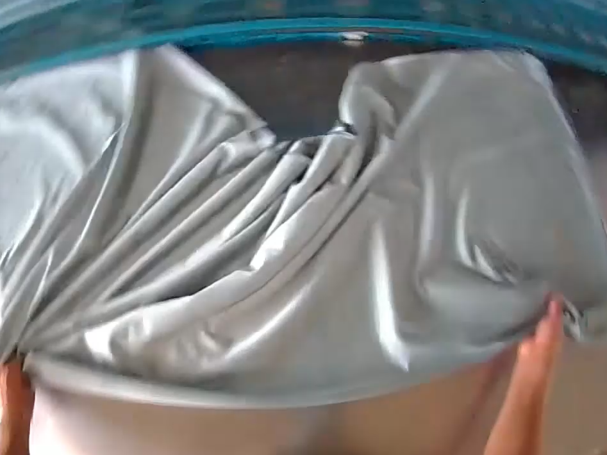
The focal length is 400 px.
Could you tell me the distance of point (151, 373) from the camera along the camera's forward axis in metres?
0.496

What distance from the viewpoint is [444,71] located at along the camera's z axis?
716mm

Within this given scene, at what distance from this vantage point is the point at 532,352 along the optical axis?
46.2cm

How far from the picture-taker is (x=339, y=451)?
1.581ft

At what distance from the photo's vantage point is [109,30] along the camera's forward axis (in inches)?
28.22

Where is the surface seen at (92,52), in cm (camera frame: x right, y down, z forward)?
(-45.4, -39.9, 72.5)

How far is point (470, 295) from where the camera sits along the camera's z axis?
0.552 metres

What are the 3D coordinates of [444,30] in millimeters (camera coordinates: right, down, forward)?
(323, -428, 751)

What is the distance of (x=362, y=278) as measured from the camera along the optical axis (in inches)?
21.99

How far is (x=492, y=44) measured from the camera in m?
0.766

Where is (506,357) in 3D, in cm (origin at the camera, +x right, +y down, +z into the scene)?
(29.7, 17.9, 49.2)

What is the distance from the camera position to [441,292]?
1.817 ft

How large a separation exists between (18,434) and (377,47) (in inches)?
36.13
